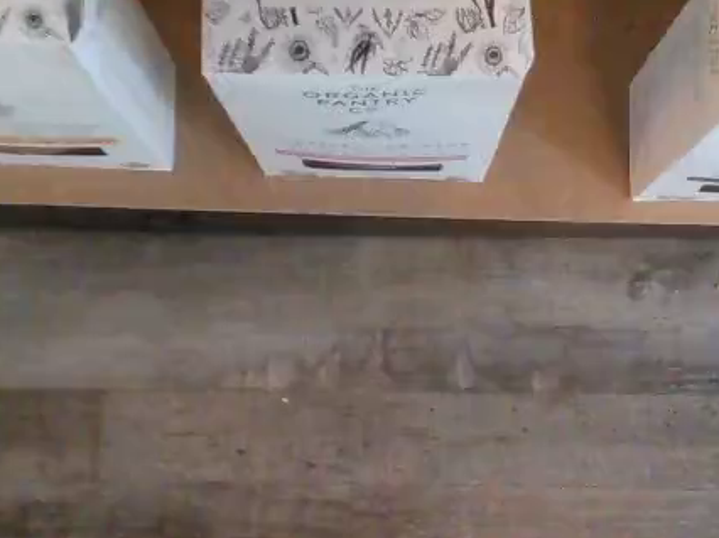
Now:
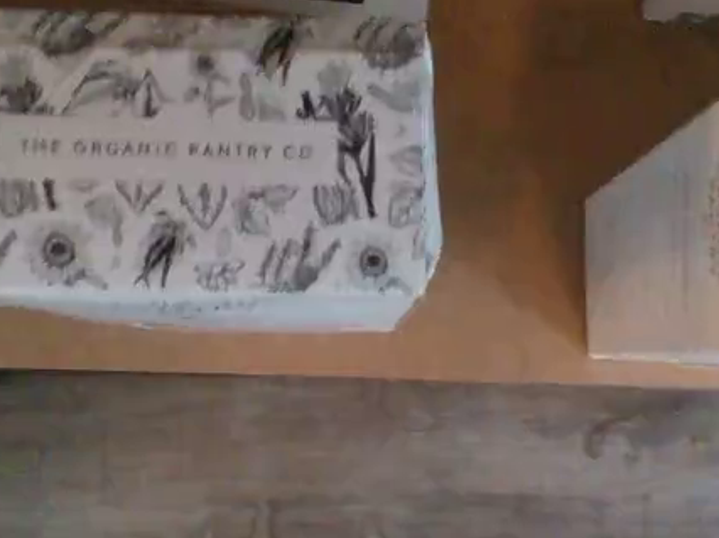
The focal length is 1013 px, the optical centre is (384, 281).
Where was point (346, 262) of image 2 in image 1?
[476, 56]
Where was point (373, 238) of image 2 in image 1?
[493, 41]
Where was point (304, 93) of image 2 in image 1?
out of view
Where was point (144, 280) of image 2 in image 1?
[351, 69]
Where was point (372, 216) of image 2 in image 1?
[492, 27]
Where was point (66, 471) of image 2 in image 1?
[229, 306]
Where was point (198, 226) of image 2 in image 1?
[384, 35]
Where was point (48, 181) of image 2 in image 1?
[292, 8]
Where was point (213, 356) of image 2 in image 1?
[349, 201]
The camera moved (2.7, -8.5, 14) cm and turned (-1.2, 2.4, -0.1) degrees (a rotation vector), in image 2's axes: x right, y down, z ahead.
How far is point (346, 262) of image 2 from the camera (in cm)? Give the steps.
Same point in image 1: (476, 56)
Lens distortion: small
Without the rotation = (476, 56) rotated by (1.2, -2.4, 0.1) degrees = (434, 34)
Parallax in y = 34 - 262 = -228 px
Pixels from centre = 34 - 281 = -247 px
Depth = (focal length * move down - pixels from centre * move ahead) / parallax = (1013 * (-8.5) - (-247) * 14) / (-228) = (-8610.5 - (-3458)) / (-228) = -5152.5 / (-228) = 22.6 cm
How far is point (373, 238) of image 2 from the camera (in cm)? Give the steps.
Same point in image 1: (493, 41)
Lens distortion: small
Without the rotation = (493, 41) rotated by (1.2, -2.4, 0.1) degrees = (451, 20)
Parallax in y = 20 - 238 = -218 px
Pixels from centre = 20 - 281 = -261 px
Depth = (focal length * move down - pixels from centre * move ahead) / parallax = (1013 * (-8.5) - (-261) * 14) / (-218) = (-8610.5 - (-3654)) / (-218) = -4956.5 / (-218) = 22.7 cm
